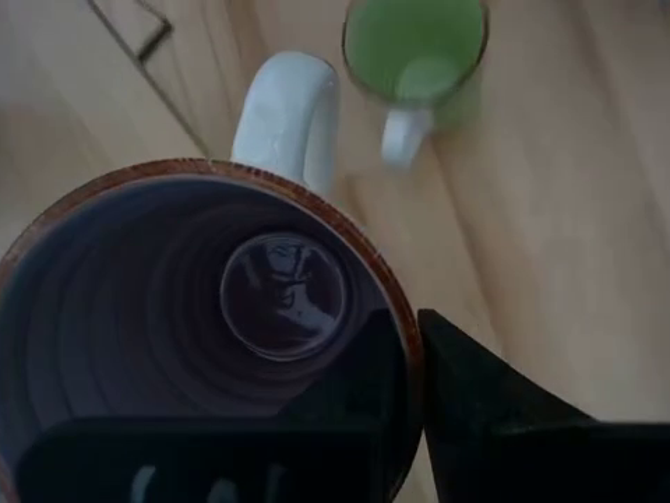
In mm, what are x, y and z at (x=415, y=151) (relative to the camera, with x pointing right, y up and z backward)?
(60, 74, -333)

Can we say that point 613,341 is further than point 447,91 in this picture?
Yes

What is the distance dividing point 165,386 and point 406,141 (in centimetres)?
21.0

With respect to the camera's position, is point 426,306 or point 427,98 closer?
point 427,98

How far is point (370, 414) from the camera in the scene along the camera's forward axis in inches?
2.36

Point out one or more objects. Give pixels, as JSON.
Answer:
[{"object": "white handle", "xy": [286, 119]}]

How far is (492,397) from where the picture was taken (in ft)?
0.21

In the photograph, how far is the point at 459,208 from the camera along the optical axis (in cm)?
34.9

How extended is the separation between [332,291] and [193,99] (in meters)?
0.35

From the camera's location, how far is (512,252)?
0.34 meters

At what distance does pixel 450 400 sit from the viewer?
0.07m

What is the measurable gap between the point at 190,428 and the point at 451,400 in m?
0.05

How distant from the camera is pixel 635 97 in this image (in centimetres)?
31.1

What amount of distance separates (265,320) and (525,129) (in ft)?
0.91

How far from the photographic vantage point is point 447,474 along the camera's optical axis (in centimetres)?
7.8

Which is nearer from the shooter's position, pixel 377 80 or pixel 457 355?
pixel 457 355

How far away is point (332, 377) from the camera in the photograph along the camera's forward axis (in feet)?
0.23

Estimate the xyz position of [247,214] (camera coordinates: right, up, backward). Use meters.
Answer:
(-0.024, 0.010, -0.131)
